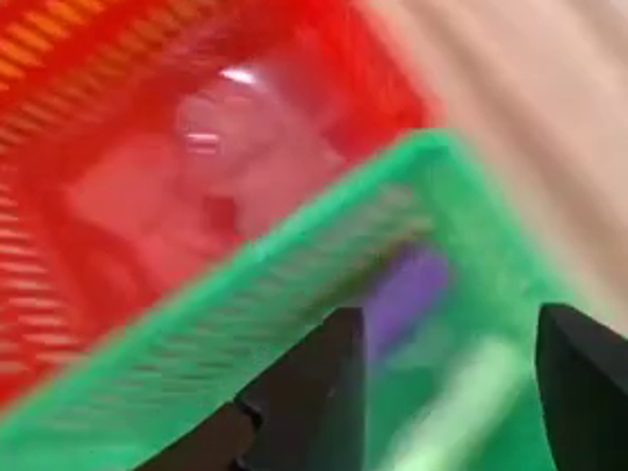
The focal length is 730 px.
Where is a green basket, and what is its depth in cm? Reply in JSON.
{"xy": [95, 422], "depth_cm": 20.8}
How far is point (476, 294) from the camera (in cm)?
21.7
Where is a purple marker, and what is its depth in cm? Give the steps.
Location: (409, 290)
Opposite edges: (378, 284), (420, 321)
Apparent span = sqrt((420 - 378)^2 + (321 - 284)^2) = 56 px
Actual span ≈ 1.7 cm
Depth = focal length * actual span / apparent span = 730 * 1.7 / 56 = 22.2 cm
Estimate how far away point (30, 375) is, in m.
0.22
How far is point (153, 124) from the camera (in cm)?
25.7
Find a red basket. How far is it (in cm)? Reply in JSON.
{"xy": [135, 111], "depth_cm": 25.9}
